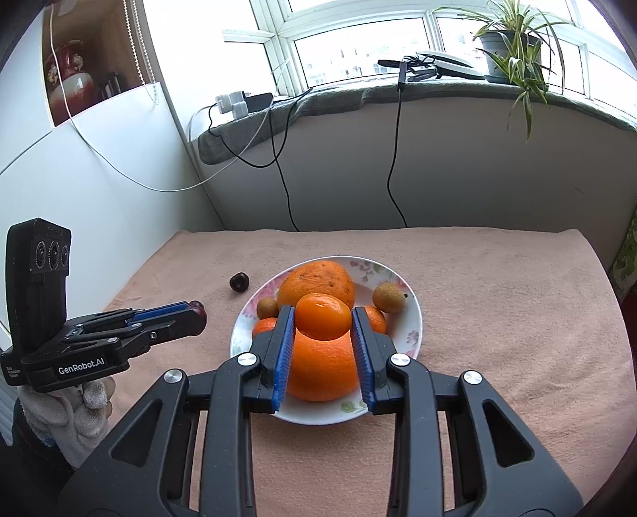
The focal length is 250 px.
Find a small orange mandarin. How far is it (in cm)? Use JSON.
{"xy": [323, 316], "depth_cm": 11.2}
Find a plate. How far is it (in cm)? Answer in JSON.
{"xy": [410, 318], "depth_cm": 19.3}
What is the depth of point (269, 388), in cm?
6.9
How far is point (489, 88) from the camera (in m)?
0.26
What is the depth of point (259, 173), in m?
0.52
